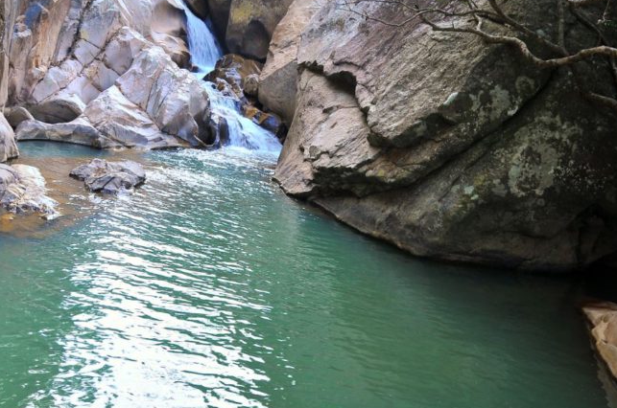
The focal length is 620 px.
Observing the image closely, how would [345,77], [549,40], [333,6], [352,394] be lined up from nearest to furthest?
[352,394], [549,40], [345,77], [333,6]

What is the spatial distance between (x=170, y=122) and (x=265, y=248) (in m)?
10.6

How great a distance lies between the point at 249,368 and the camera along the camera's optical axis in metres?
6.70

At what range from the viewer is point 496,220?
11225 mm

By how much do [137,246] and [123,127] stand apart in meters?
10.1

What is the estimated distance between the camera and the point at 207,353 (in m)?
6.87

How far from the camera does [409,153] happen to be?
12.1 metres

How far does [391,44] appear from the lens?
46.4ft

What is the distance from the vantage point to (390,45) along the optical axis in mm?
14148

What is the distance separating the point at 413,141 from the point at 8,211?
7.18m

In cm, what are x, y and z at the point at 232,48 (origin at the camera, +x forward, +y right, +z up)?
(2820, -341, 707)

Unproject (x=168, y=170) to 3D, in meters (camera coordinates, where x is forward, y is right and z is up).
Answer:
(16.04, -3.53, 0.85)

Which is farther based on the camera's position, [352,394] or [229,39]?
[229,39]

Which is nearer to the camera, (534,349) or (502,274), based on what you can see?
(534,349)

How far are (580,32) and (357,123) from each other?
200 inches

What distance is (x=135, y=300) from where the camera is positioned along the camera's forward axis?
8.01 meters

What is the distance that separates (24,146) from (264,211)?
25.4 ft

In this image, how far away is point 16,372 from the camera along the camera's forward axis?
6.08 m

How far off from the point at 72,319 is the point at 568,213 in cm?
833

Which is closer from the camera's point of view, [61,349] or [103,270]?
[61,349]

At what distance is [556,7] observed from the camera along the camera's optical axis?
434 inches

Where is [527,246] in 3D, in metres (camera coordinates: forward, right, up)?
(11.53, 4.12, -0.81)

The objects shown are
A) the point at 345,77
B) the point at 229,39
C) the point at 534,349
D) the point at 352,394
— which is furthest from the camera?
the point at 229,39
